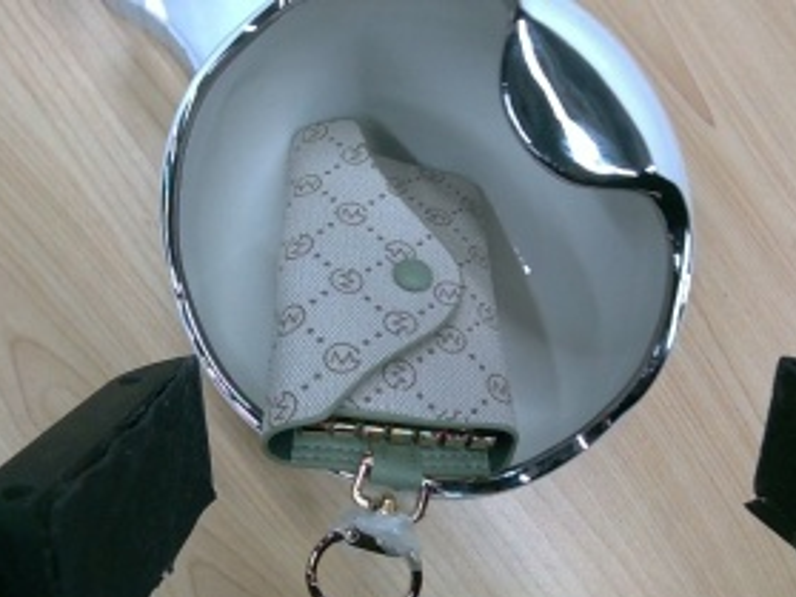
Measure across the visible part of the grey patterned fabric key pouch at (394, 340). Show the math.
Physical span ≈ 5.7 cm
Edges: (277, 330), (499, 350)
Span in pixels = √((499 − 277)² + (350 − 330)²) = 223 px
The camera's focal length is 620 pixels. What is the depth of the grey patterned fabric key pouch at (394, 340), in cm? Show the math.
Distance from the camera = focal length × physical span / span in pixels = 620 × 5.7 / 223 = 15.8 cm
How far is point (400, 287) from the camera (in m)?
0.160
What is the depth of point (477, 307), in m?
0.172
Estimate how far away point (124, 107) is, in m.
0.222
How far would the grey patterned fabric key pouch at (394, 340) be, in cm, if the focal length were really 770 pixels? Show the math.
Distance from the camera = focal length × physical span / span in pixels = 770 × 5.7 / 223 = 19.7 cm
